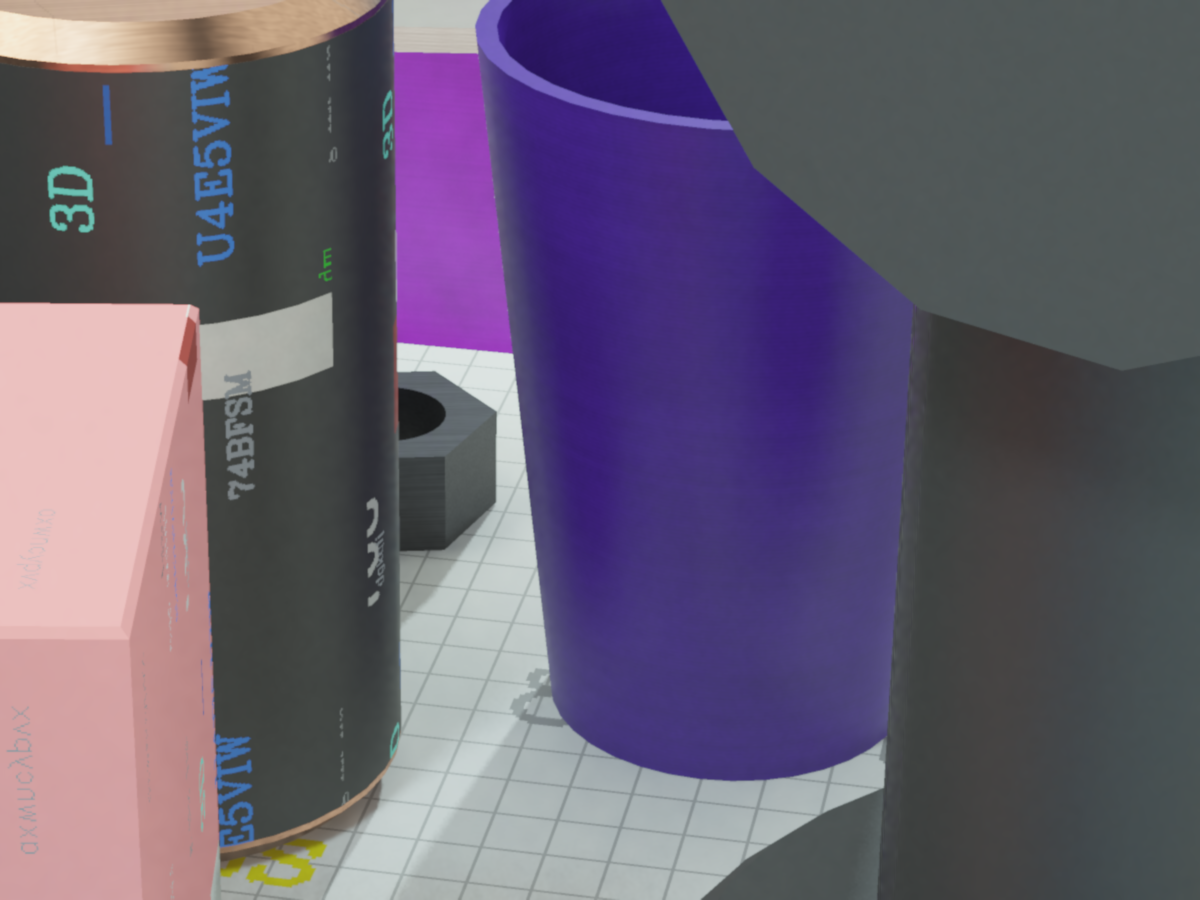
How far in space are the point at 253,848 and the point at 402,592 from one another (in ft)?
0.26

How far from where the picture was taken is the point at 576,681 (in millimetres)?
510

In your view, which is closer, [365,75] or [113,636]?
[113,636]

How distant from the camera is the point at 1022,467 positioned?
33.8cm

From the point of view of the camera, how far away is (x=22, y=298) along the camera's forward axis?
44.3cm

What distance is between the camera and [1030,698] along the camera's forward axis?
34.7cm

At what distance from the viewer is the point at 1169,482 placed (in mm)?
328

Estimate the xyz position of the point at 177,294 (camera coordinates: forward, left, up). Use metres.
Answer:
(0.441, 0.053, 0.019)

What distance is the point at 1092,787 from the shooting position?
1.136 feet

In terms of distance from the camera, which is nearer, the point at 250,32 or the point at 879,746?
the point at 250,32

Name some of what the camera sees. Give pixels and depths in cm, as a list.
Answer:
- cup (690, 409): 47.2 cm

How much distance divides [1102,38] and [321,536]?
19.3 cm

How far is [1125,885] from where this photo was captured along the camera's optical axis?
1.142 feet

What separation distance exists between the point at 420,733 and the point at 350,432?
0.219 feet

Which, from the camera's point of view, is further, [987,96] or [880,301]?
[880,301]

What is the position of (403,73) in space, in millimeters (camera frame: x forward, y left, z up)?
(1918, 107, 205)

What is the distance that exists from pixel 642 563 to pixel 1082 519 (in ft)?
0.52

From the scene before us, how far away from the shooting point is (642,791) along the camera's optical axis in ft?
1.65
